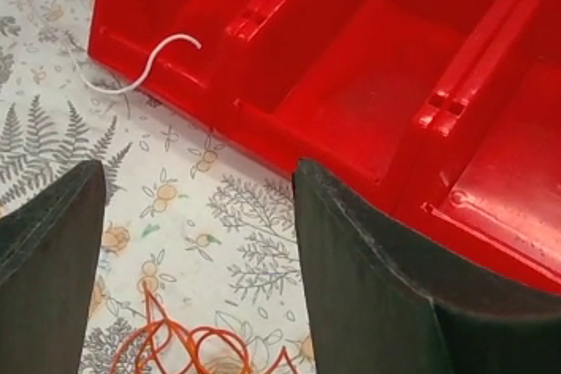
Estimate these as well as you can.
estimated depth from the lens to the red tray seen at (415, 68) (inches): 16.2
